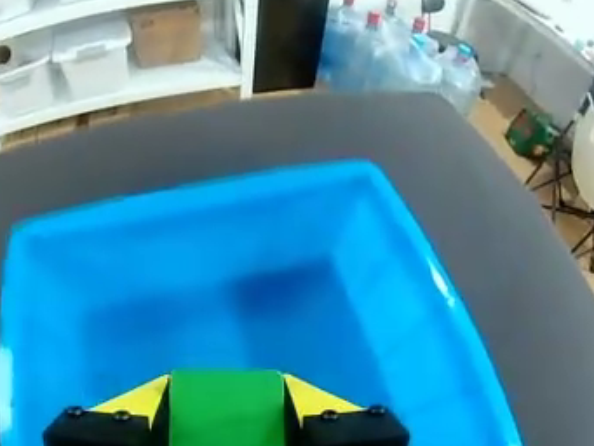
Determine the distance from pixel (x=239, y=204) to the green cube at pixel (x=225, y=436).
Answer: 97 millimeters.
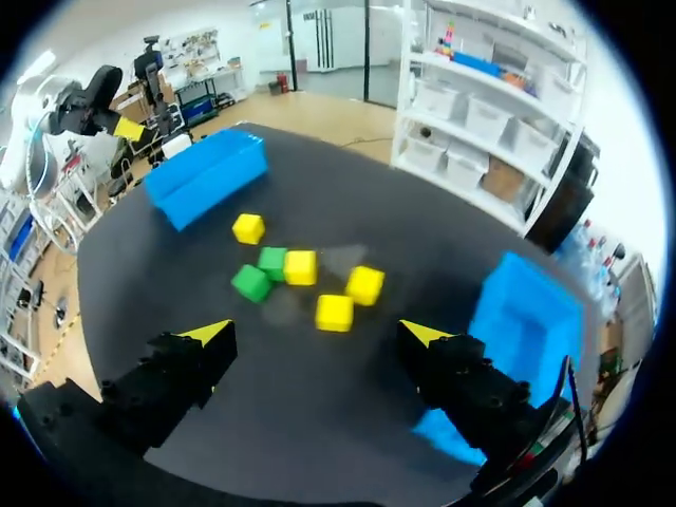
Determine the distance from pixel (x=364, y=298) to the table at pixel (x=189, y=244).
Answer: 284 millimeters.
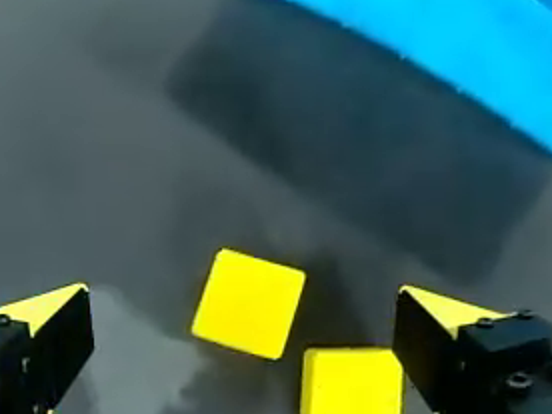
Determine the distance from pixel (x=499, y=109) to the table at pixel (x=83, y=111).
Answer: 208 millimeters.
